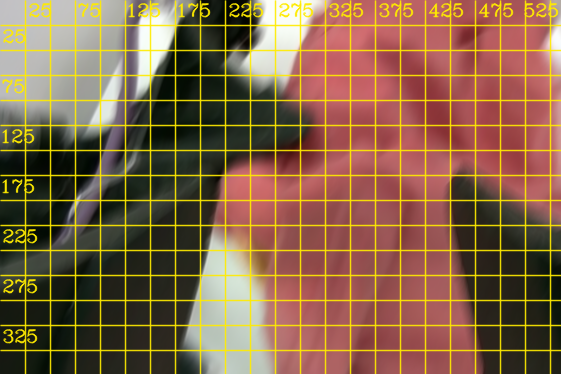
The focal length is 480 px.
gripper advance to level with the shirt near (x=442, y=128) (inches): 3.5
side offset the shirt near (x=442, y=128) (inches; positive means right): +2.3
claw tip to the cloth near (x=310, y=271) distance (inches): 2.1
